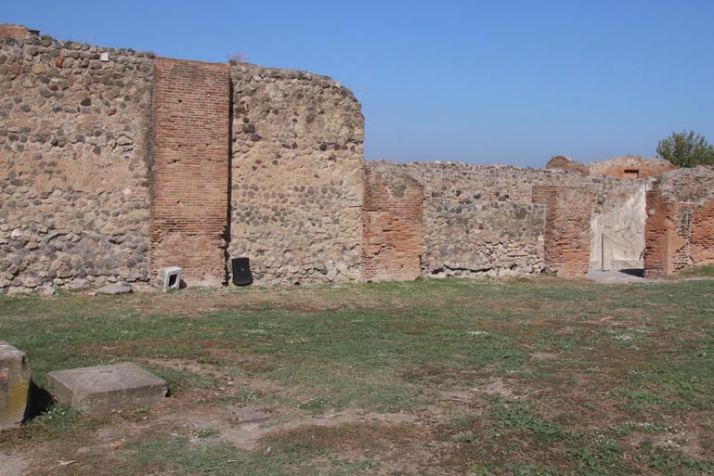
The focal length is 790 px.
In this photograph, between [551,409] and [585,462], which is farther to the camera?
[551,409]

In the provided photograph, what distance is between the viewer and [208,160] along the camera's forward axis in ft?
38.4

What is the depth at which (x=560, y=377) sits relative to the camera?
6.47 m

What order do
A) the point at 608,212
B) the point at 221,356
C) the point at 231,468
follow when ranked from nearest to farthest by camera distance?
1. the point at 231,468
2. the point at 221,356
3. the point at 608,212

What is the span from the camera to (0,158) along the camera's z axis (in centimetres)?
1051

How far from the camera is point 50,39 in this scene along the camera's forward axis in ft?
35.5

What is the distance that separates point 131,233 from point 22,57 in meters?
2.76

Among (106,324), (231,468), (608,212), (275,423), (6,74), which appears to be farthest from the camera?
(608,212)

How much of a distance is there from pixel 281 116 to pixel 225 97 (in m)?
1.08

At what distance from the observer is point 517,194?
17.3m

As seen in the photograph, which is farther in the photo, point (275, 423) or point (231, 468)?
point (275, 423)

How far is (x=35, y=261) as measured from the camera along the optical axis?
423 inches

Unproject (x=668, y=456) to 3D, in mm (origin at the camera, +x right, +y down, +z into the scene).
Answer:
(1845, 1291, 4601)

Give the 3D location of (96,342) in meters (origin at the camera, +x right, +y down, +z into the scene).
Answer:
(-2.40, 0.96, 7.33)

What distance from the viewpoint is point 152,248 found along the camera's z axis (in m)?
11.4

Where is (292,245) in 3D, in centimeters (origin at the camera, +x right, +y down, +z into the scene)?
(-103, 12, 1270)

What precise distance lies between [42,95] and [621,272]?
43.0 ft

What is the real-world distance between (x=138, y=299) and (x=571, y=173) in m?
12.7

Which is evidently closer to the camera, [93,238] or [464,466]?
[464,466]

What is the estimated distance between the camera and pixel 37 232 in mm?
10770

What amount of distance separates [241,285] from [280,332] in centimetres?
401

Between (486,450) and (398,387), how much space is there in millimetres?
1475

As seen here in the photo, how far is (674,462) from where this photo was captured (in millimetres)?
4488
